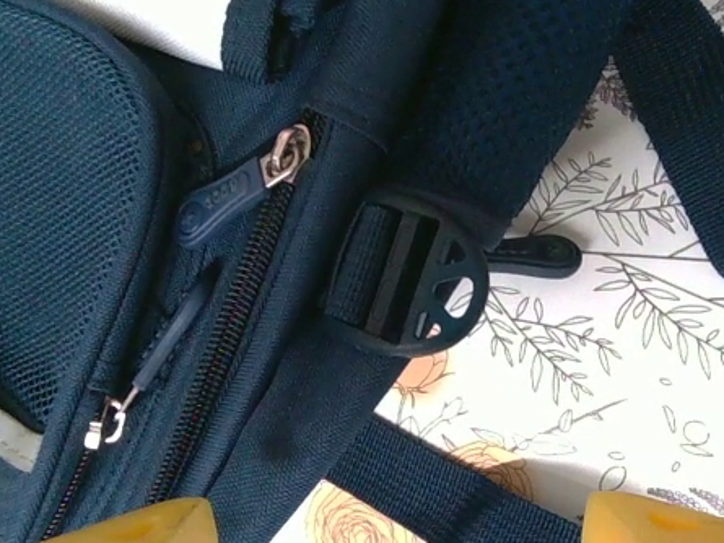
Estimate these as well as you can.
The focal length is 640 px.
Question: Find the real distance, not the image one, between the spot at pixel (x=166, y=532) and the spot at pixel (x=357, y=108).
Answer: 3.6 inches

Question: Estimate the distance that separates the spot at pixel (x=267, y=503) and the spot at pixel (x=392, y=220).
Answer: 2.7 inches

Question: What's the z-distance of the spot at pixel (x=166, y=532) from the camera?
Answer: 3.1 inches

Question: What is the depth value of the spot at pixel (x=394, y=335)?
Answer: 5.3 inches

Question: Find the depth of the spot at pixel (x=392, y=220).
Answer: 5.4 inches

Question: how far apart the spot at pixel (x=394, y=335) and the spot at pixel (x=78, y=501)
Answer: 3.4 inches

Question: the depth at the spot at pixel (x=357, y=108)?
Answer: 5.4 inches

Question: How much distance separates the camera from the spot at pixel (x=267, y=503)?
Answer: 5.6 inches

